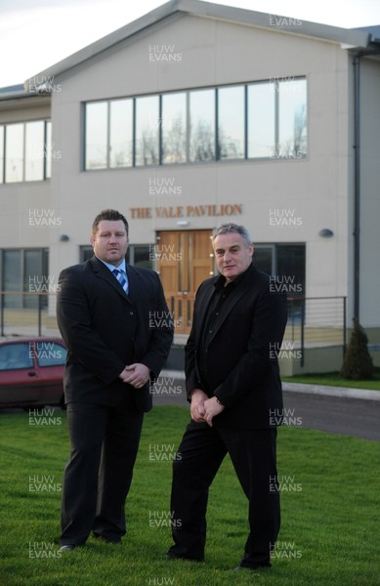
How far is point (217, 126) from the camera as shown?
24859 millimetres

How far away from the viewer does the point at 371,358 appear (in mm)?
21391

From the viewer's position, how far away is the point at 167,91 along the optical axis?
25.5 meters

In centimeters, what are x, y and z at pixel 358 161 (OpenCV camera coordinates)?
(381, -298, 2284)

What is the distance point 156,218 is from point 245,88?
3991 mm

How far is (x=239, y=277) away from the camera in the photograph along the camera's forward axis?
6.22 meters

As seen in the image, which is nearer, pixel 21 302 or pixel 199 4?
pixel 199 4

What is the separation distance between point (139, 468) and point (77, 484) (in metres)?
5.66

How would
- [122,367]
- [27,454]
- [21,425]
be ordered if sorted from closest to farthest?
[122,367] < [27,454] < [21,425]

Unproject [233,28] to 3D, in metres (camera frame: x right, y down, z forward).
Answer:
(1.06, -6.36, 24.23)

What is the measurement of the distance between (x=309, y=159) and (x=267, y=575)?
1824cm

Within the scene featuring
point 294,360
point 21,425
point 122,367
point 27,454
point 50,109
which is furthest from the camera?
point 50,109

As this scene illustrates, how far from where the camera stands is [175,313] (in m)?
25.2

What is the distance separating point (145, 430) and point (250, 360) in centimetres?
929

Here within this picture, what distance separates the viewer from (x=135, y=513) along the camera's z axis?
7652 mm

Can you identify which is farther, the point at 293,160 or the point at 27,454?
the point at 293,160

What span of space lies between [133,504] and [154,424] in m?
7.49

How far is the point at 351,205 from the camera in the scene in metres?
22.8

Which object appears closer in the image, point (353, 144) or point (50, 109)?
point (353, 144)

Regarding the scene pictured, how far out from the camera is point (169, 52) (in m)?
25.3

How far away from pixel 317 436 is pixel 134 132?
13.7m

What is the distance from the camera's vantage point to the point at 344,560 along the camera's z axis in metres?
6.63

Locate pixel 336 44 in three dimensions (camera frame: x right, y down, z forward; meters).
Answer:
(3.31, -5.62, 22.75)
